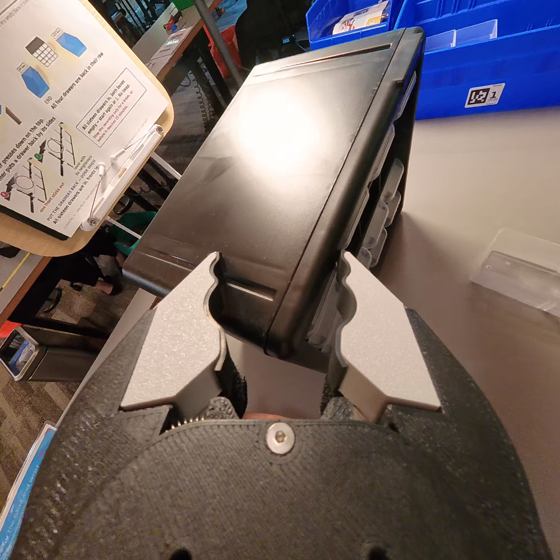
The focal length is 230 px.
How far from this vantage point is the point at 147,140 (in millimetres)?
391

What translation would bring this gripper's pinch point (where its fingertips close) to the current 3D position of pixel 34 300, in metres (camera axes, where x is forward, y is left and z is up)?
(1.052, 1.257, -0.123)

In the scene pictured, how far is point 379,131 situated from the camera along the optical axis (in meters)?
0.154

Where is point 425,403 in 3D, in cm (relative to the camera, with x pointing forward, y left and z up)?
(6.0, -3.8, -3.2)

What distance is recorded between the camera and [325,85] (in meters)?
0.188

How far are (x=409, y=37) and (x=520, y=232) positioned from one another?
0.259 m

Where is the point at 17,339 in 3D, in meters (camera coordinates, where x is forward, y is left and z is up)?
(1.517, 1.696, -0.383)

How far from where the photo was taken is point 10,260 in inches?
50.04

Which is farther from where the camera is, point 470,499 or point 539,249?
point 539,249

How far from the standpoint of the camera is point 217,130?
218 mm

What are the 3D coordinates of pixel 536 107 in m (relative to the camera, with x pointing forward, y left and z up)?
(0.343, -0.375, 0.252)

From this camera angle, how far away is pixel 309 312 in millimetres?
128

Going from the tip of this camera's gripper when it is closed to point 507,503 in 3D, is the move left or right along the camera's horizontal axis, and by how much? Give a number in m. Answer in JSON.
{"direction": "right", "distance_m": 0.043}

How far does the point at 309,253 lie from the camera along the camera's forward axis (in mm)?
132

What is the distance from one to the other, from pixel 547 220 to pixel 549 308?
0.115 meters

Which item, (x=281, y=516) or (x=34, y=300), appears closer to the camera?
(x=281, y=516)

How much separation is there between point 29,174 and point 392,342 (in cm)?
46.0

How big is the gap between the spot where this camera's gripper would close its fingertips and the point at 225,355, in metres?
0.090

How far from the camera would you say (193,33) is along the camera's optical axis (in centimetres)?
151.7

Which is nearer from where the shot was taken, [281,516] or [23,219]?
[281,516]

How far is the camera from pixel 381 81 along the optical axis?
16.8 centimetres

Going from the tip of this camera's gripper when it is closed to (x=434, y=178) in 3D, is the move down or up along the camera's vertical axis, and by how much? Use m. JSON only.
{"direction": "up", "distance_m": 0.138}

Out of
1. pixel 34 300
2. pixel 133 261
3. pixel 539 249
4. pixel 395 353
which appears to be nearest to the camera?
pixel 395 353

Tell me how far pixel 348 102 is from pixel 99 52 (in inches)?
15.84

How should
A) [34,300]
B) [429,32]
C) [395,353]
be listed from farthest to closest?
[34,300]
[429,32]
[395,353]

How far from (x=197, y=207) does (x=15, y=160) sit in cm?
30.9
